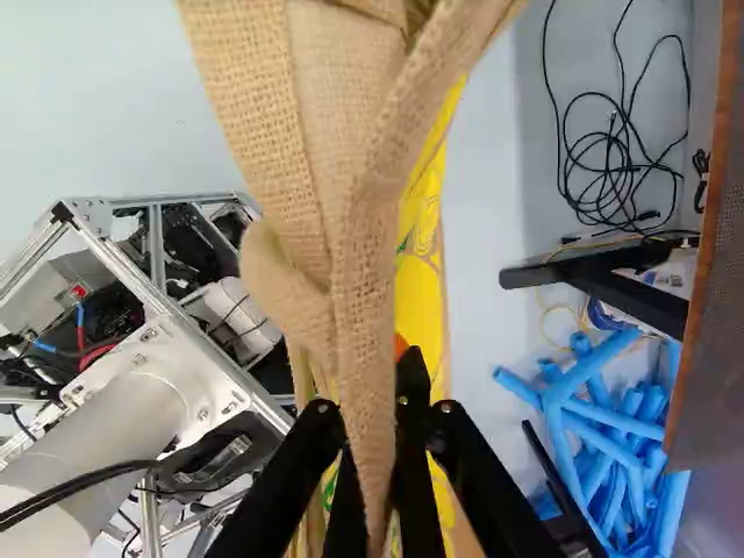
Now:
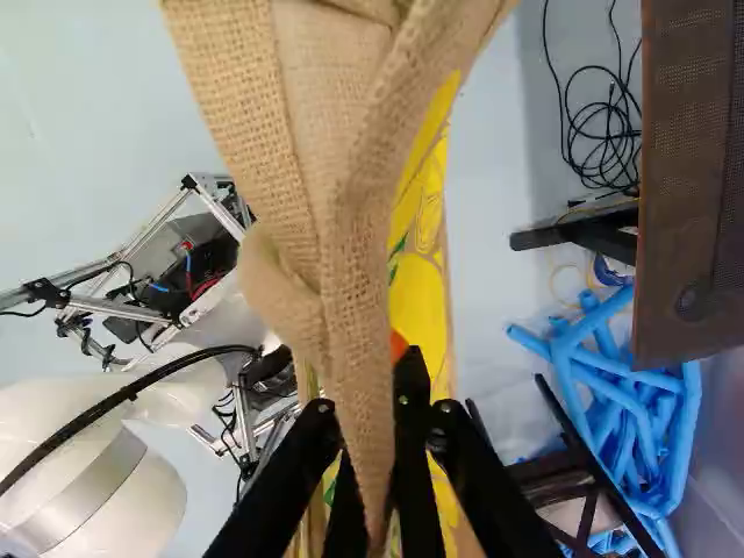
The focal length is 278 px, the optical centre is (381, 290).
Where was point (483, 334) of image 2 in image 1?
[467, 377]
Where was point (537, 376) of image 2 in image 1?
[524, 422]
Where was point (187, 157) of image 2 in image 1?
[120, 165]
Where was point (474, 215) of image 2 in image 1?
[461, 248]
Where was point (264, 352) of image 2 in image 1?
[179, 446]
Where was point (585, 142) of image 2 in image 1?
[582, 175]
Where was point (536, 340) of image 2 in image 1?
[524, 385]
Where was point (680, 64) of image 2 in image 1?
out of view
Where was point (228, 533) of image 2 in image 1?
on the gripper
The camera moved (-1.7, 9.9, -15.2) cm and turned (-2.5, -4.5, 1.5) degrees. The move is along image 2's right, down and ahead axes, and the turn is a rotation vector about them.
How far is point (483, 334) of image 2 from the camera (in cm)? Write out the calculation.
Match in image 1: (467, 377)
Lens distortion: small
Without the rotation = (467, 377) rotated by (2.5, 4.5, -1.5) degrees = (492, 364)
Shift in y = 364 - 334 = 30 px
Pixels from centre = 364 - 290 = 74 px
Depth = (focal length · move down - pixels from centre · move ahead) / shift = (278 · 9.9 - 74 · (-15.2)) / 30 = (2752.2 - (-1124.8)) / 30 = 3877 / 30 = 129.2 cm
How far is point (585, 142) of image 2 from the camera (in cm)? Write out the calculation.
Match in image 1: (582, 175)
Lens distortion: small
Without the rotation = (582, 175) rotated by (2.5, 4.5, -1.5) degrees = (618, 147)
Shift in x = 618 - 585 = 33 px
Pixels from centre = 618 - 381 = 237 px
Depth = (focal length · move right - pixels from centre · move ahead) / shift = (278 · (-1.7) - 237 · (-15.2)) / 33 = (-472.6 - (-3602.4)) / 33 = 3129.8 / 33 = 94.8 cm
